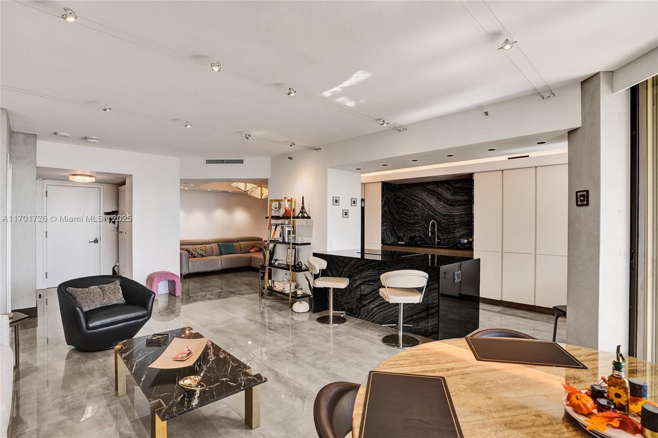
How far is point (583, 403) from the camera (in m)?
0.96
